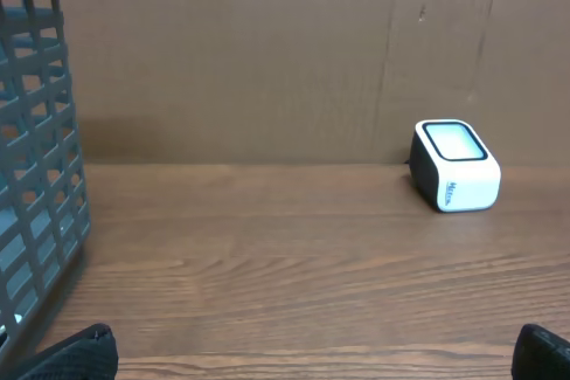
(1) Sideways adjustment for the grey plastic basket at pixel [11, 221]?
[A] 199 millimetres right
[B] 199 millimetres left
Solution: [B] 199 millimetres left
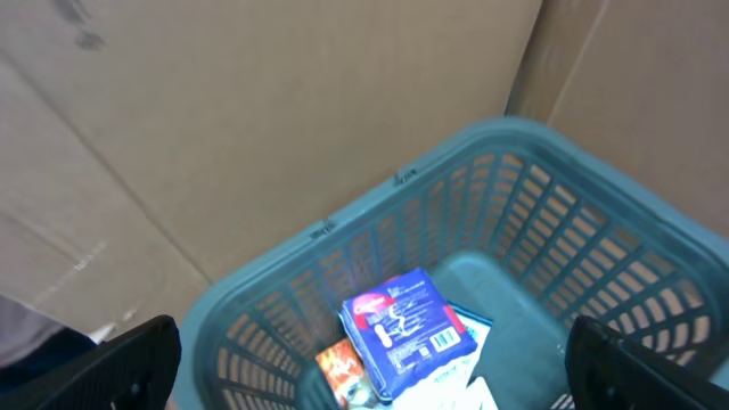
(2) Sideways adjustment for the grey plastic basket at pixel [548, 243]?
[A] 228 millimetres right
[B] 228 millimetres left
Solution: [A] 228 millimetres right
